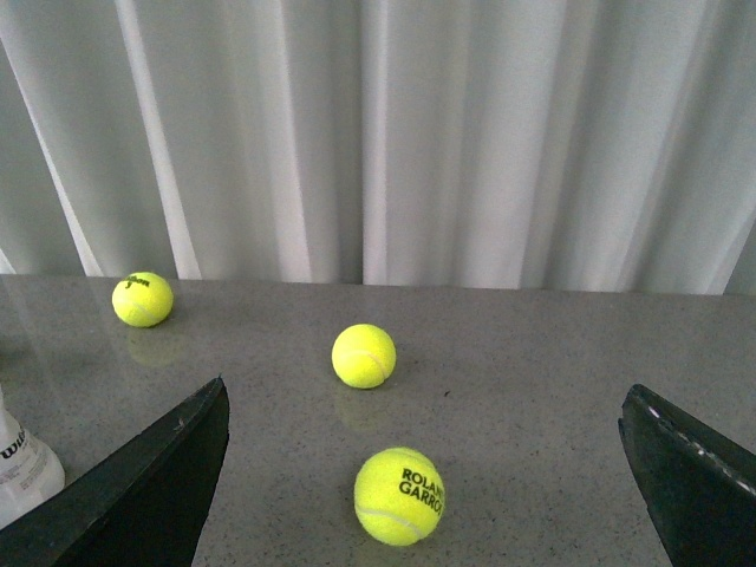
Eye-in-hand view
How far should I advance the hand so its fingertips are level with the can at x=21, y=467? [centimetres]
16.2 cm from the fingertips.

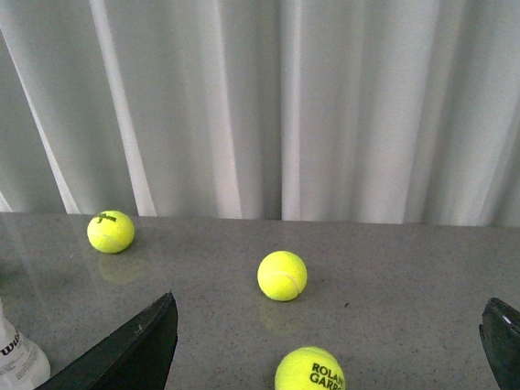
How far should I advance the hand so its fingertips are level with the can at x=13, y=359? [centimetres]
16.1 cm from the fingertips.

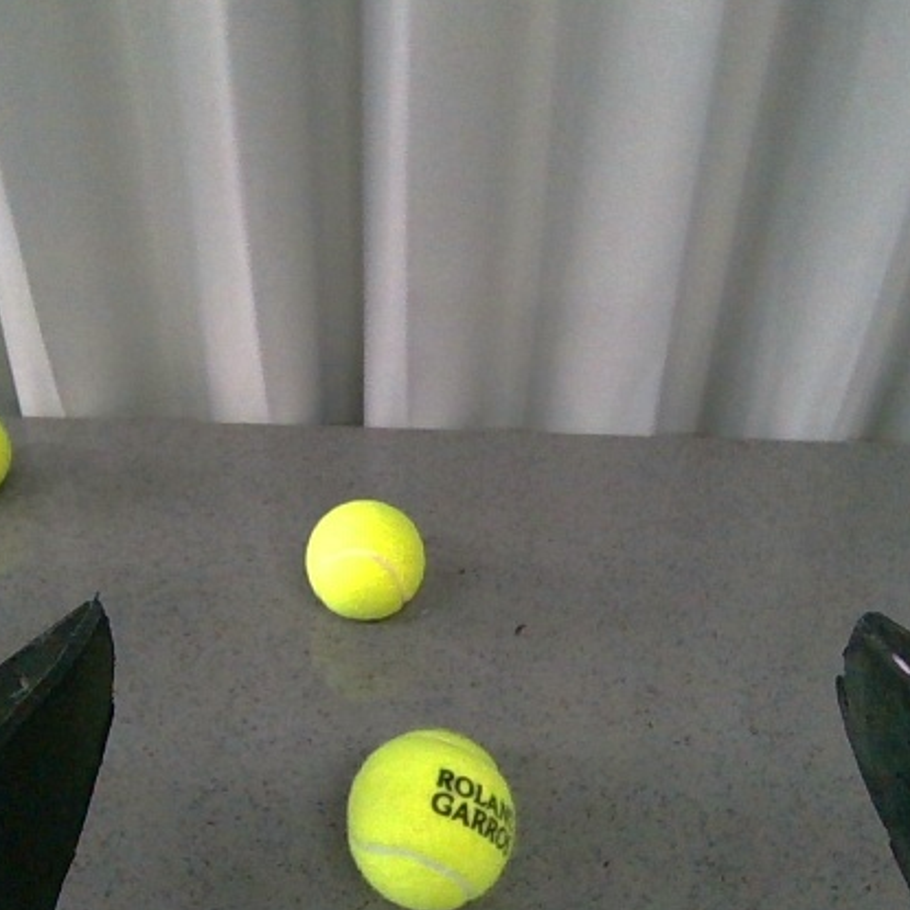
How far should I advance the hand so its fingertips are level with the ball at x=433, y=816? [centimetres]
13.4 cm from the fingertips.

